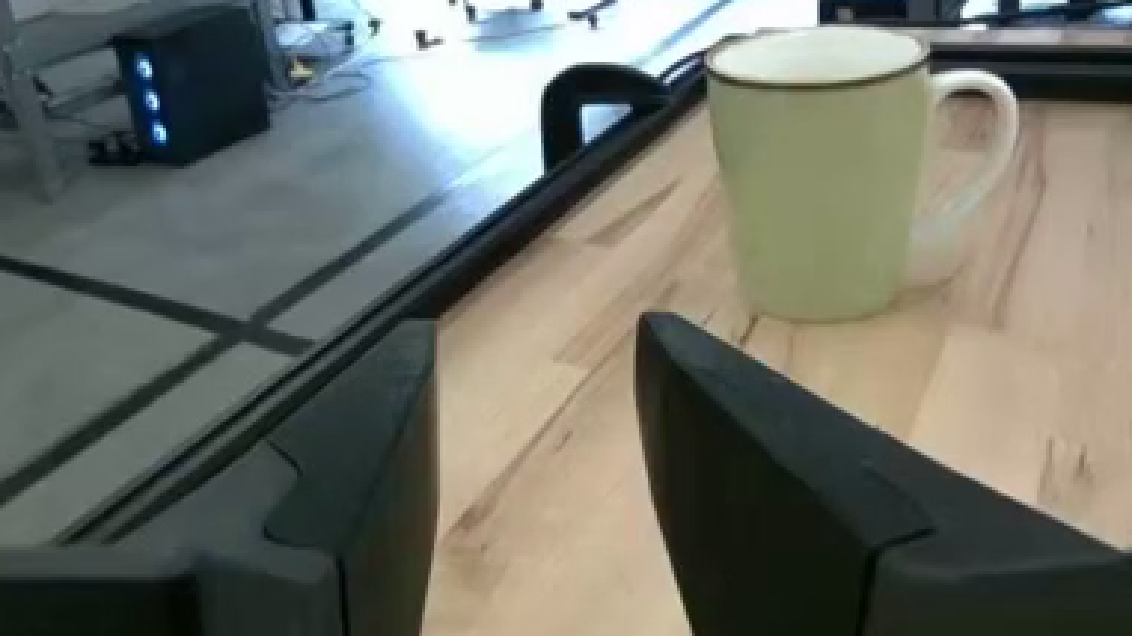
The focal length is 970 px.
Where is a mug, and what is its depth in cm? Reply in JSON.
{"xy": [827, 93], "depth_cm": 39.0}
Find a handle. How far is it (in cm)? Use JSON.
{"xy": [940, 227], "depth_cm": 48.0}
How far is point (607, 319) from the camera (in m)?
0.47
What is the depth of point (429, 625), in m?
0.31
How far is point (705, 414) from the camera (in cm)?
8.4
